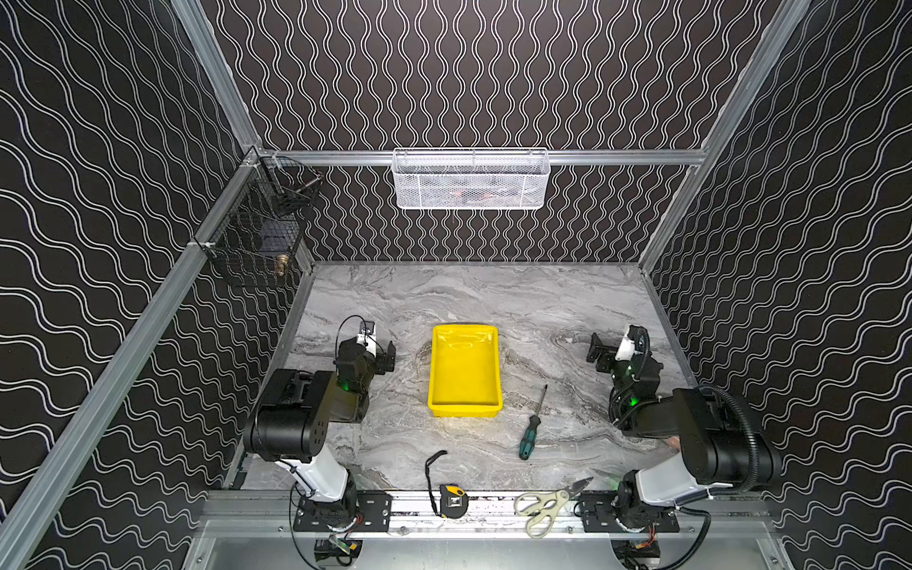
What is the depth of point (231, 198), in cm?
81.2
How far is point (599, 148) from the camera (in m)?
0.96
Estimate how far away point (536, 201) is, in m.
0.93
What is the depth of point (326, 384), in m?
0.53
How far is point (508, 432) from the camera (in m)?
0.87
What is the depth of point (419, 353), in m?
1.01
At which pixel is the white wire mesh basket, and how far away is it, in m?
(467, 171), 0.606 m
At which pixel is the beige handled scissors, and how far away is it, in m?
(540, 508), 0.760 m
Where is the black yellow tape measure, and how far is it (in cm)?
(454, 499), 74.7 cm
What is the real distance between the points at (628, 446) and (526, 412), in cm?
25.0
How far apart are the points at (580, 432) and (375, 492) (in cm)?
50.2
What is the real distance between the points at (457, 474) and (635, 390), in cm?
43.2
